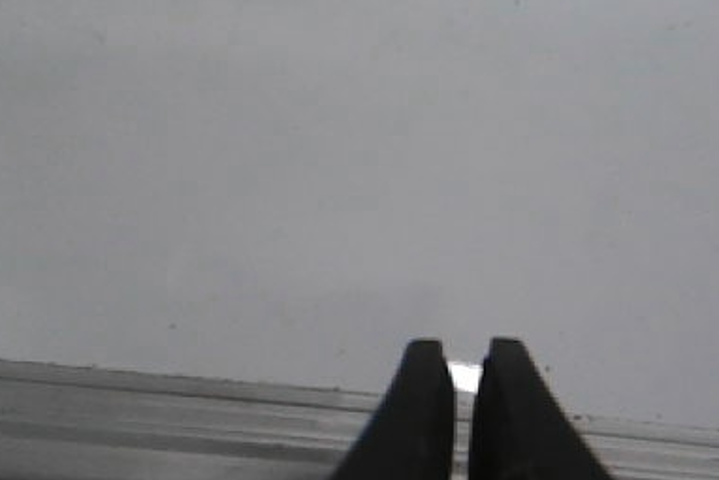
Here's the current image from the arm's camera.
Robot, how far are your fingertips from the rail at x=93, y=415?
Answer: 6.7 centimeters
